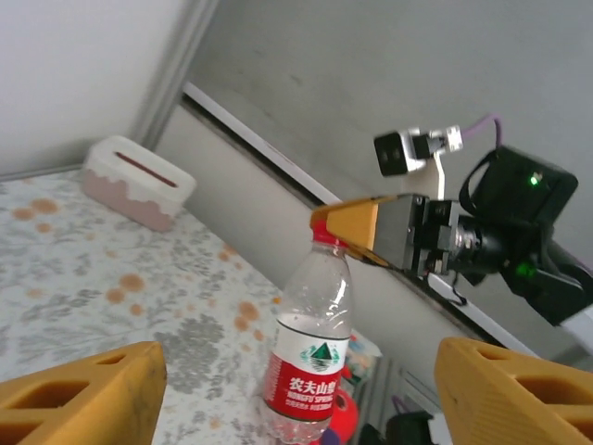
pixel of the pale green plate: pale green plate not visible
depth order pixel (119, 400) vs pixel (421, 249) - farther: pixel (421, 249)
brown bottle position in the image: can't see any brown bottle
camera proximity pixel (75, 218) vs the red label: the red label
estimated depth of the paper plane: not in the image
